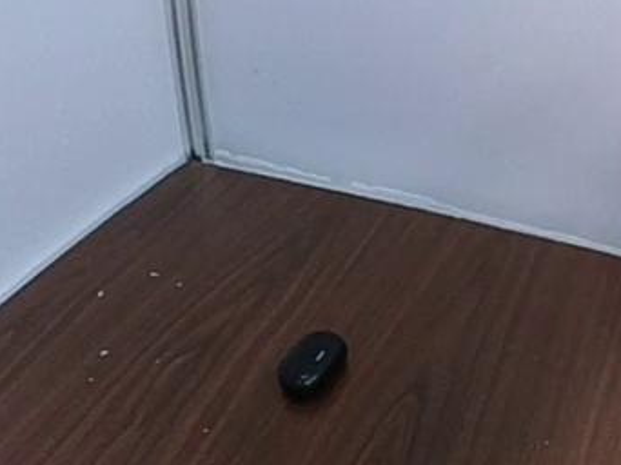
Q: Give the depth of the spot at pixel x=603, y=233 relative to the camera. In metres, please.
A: Its depth is about 0.629 metres.
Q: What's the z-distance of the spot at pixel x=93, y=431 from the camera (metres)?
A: Depth: 0.442 metres.
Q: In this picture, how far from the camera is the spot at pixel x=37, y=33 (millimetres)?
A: It's roughly 594 millimetres from the lens.
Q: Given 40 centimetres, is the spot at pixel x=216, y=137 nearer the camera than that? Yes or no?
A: No.
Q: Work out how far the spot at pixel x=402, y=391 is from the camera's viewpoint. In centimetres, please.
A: It's 45.3 centimetres away.
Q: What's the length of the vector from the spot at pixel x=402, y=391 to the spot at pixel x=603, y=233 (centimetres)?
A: Best guess: 33.6 centimetres.
